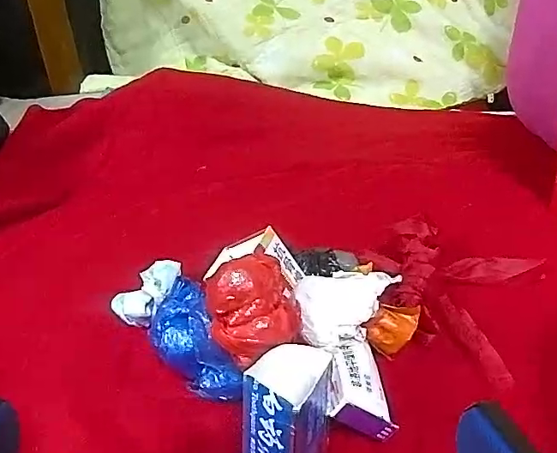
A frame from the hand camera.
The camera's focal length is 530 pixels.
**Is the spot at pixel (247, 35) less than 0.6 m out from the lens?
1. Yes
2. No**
2

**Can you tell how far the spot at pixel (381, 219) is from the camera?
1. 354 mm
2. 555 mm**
2

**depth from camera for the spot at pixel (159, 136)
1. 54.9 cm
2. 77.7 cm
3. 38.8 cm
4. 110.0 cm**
2

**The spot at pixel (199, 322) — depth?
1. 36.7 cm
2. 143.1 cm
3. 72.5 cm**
1

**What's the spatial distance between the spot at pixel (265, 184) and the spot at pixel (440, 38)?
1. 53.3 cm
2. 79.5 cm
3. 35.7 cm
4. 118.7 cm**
1

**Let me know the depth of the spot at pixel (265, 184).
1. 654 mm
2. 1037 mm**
1

